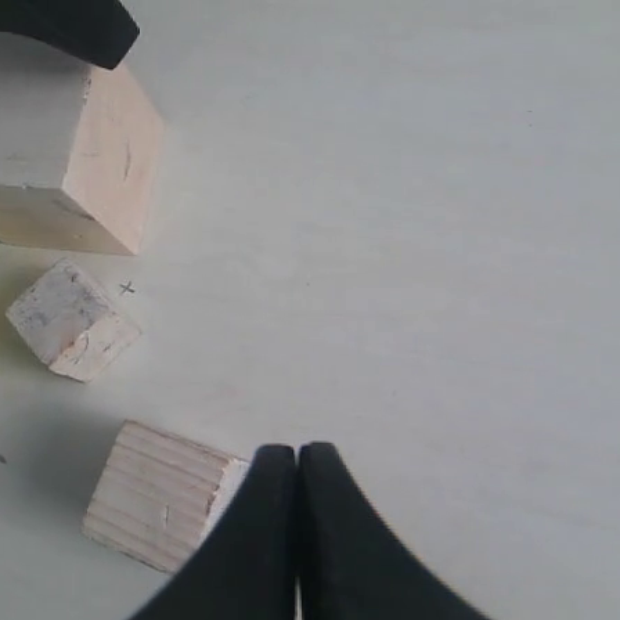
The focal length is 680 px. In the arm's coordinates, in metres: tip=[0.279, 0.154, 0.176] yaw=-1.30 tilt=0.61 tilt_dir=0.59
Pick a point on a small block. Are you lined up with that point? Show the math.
Small block: pixel (166, 490)
Going straight down, the gripper lands at: (374, 475)
Gap right in the image ≈ -0.081 m
Gap up in the image ≈ -0.007 m
Image right, in the arm's axes = (cos(yaw), sin(yaw)) = (cos(-1.30), sin(-1.30)) = (0.267, -0.964)
Image up, in the arm's axes = (-sin(yaw), cos(yaw)) = (0.964, 0.267)
Move = gap right × image right + gap up × image up = -0.081 × (0.267, -0.964) + (-0.007) × (0.964, 0.267) = (-0.028, 0.076) m
Goal = tip + move = (0.279, 0.154) + (-0.028, 0.076) = (0.251, 0.230) m
Distance to move = √((-0.028)² + 0.076²) = 0.081 m
Lined up (within 0.02 m)? 0.081 ≥ 0.02, so no
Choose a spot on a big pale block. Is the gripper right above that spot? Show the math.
Big pale block: pixel (36, 146)
Going straight down, the gripper lands at: (374, 475)
Gap right in the image ≈ -0.139 m
Gap up in the image ≈ 0.137 m
Image right, in the arm's axes = (cos(yaw), sin(yaw)) = (cos(-1.30), sin(-1.30)) = (0.267, -0.964)
Image up, in the arm's axes = (-sin(yaw), cos(yaw)) = (0.964, 0.267)
Move = gap right × image right + gap up × image up = -0.139 × (0.267, -0.964) + 0.137 × (0.964, 0.267) = (0.095, 0.171) m
Goal = tip + move = (0.279, 0.154) + (0.095, 0.171) = (0.374, 0.325) m
Distance to move = √(0.095² + 0.171²) = 0.196 m
Lined up (within 0.02 m)? 0.196 ≥ 0.02, so no
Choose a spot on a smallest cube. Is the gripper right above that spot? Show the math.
Smallest cube: pixel (64, 317)
Going straight down, the gripper lands at: (374, 475)
Gap right in the image ≈ -0.141 m
Gap up in the image ≈ 0.069 m
Image right, in the arm's axes = (cos(yaw), sin(yaw)) = (cos(-1.30), sin(-1.30)) = (0.267, -0.964)
Image up, in the arm's axes = (-sin(yaw), cos(yaw)) = (0.964, 0.267)
Move = gap right × image right + gap up × image up = -0.141 × (0.267, -0.964) + 0.069 × (0.964, 0.267) = (0.029, 0.154) m
Goal = tip + move = (0.279, 0.154) + (0.029, 0.154) = (0.308, 0.308) m
Distance to move = √(0.029² + 0.154²) = 0.157 m
Lined up (within 0.02 m)? 0.157 ≥ 0.02, so no
